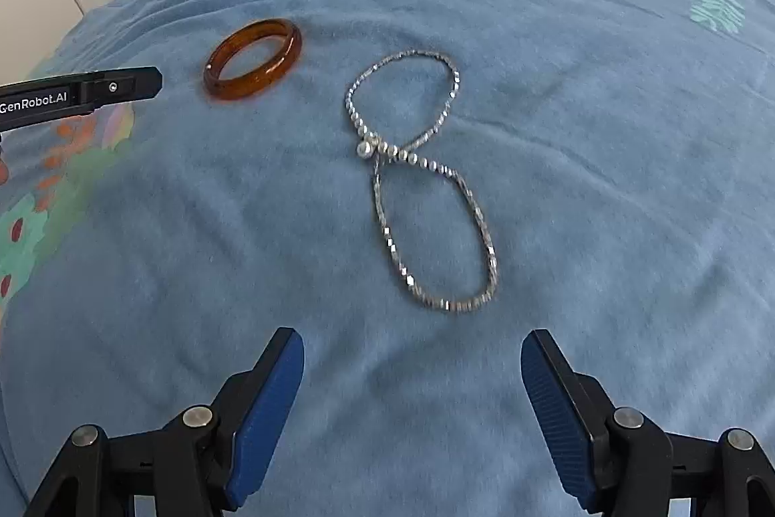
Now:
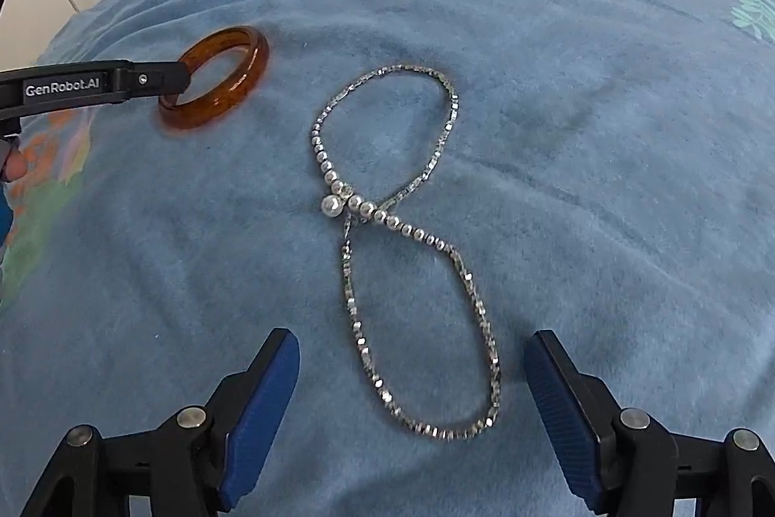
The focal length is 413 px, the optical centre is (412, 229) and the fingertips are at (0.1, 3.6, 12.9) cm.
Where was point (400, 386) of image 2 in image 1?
[420, 272]
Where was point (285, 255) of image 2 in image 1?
[327, 187]
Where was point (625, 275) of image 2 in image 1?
[587, 192]
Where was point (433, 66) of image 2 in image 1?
[440, 51]
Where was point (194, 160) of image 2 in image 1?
[242, 122]
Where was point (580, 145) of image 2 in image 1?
[552, 107]
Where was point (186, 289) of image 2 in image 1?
[240, 220]
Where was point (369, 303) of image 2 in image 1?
[395, 216]
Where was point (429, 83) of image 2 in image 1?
[437, 64]
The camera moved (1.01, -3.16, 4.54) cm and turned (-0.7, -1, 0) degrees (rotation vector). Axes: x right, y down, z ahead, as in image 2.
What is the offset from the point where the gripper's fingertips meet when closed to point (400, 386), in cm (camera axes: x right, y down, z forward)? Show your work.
Same point in image 1: (420, 272)
Lens distortion: small
Without the rotation = (420, 272) rotated by (0.7, 1, 0) degrees = (427, 267)
Disparity in y = 267 - 386 = -119 px
Pixels from centre = 267 - 229 = 38 px
Depth = (focal length * move down - pixels from centre * move ahead) / disparity = (413 * (-3.16) - 38 * 4.54) / (-119) = (-1305.08 - 172.52) / (-119) = -1477.6 / (-119) = 12.4 cm
Right of the camera ≈ -0.4 cm
Down from the camera ≈ 5.0 cm
From the fingertips = (right, down, depth) - fingertips = (-0.4, 5.0, 12.4) - (0.1, 3.6, 12.9) = (-0.5, 1.4, -0.5) cm
Between the fingers? maybe
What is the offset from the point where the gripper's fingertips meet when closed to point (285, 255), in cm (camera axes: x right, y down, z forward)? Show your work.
Same point in image 1: (327, 187)
Lens distortion: small
Without the rotation = (327, 187) rotated by (0.7, 1, 0) degrees = (334, 182)
Disparity in y = 182 - 255 = -73 px
Pixels from centre = 182 - 229 = -47 px
Depth = (focal length * move down - pixels from centre * move ahead) / disparity = (413 * (-3.16) - (-47) * 4.54) / (-73) = (-1305.08 - (-213.38)) / (-73) = -1091.7 / (-73) = 15.0 cm
Right of the camera ≈ -4.8 cm
Down from the camera ≈ 1.0 cm
From the fingertips = (right, down, depth) - fingertips = (-4.8, 1.0, 15.0) - (0.1, 3.6, 12.9) = (-4.9, -2.6, 2.1) cm
Between the fingers? no
